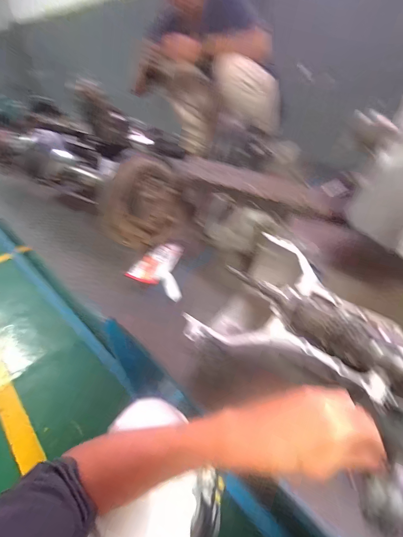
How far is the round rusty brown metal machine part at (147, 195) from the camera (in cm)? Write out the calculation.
Edge pixels: (142, 153), (142, 249)
Real size ≈ 27.4 cm
Size in the image = 249 - 153 = 96 px
Focal length ≈ 300 px
Depth = focal length · real size / size in the image = 300 · 27.4 / 96 = 85.6 cm
